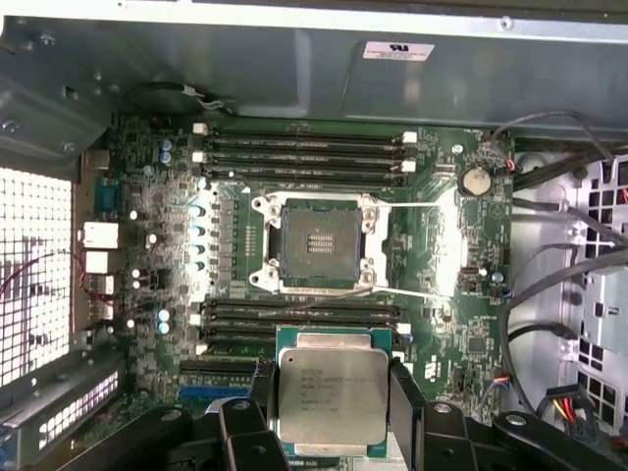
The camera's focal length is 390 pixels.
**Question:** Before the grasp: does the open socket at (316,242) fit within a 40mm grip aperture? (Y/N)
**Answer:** N

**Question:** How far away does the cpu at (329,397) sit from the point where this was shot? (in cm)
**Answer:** roughly 15.0cm

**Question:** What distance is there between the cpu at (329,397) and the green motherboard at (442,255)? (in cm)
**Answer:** roughly 17.5cm

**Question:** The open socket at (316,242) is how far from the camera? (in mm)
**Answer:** roughly 288mm

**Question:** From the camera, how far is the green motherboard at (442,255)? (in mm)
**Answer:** roughly 291mm

